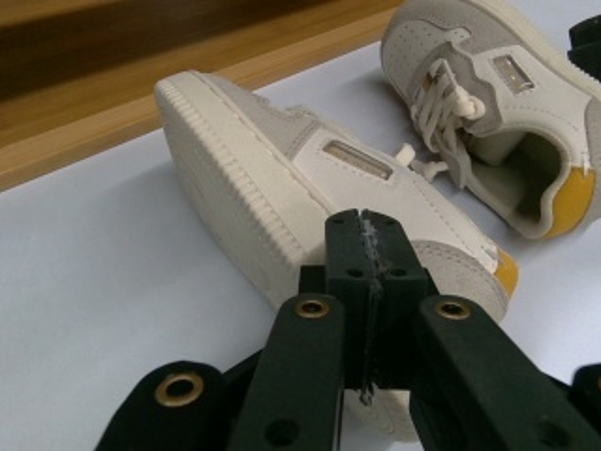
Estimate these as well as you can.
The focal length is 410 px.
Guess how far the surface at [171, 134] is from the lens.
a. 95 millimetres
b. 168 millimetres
b.
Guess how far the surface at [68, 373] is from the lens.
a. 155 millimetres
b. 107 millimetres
a.
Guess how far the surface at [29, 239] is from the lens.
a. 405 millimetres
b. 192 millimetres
b.
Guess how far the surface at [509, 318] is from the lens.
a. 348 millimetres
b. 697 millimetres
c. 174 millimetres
c.
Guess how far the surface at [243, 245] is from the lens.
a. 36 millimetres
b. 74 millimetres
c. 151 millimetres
c.
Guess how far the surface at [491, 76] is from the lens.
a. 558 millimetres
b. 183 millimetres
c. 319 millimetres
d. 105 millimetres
b.
